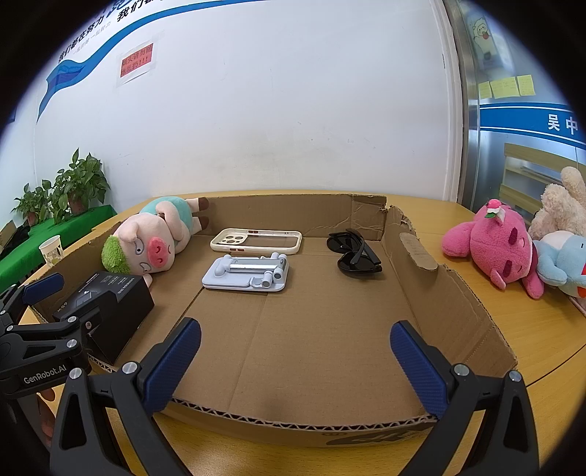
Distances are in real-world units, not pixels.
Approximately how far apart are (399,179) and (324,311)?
730mm

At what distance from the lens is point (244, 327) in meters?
0.21

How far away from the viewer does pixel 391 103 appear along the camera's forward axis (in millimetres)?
628

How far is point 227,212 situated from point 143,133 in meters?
0.81

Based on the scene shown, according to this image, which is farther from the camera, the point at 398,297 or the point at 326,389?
the point at 398,297

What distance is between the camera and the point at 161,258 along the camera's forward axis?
0.26 metres

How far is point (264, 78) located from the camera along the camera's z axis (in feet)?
2.08

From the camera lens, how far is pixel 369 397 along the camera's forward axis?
0.453 feet

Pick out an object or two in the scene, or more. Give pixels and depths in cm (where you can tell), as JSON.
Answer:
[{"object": "cream phone case", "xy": [256, 240], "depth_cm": 38.1}, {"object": "paper cup", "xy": [51, 251]}, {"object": "beige plush", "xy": [564, 209]}, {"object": "pink plush", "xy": [494, 249]}, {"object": "black charger box", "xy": [106, 304], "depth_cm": 15.1}, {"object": "shallow cardboard tray", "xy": [451, 304], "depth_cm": 15.2}]

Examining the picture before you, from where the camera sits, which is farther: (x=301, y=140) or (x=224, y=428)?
(x=301, y=140)

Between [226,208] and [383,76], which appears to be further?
[383,76]

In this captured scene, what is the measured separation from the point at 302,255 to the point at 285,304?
4.48 inches

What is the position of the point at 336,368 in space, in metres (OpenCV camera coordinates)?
(0.034, 0.095, 0.166)

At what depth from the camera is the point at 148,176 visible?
2.765ft

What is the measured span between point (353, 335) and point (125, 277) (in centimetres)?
25.5

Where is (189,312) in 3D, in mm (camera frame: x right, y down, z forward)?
(-117, 67, 226)

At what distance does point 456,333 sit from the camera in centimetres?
13.5

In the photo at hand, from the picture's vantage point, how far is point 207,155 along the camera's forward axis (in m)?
0.79
